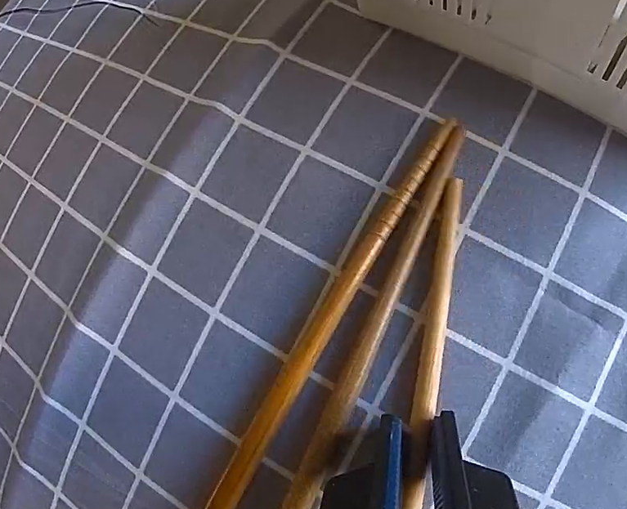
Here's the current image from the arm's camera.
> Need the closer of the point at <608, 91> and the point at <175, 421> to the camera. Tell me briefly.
The point at <608, 91> is closer.
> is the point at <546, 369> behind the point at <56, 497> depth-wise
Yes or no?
No.
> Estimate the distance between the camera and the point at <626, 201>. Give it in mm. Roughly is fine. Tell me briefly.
Around 127 mm.
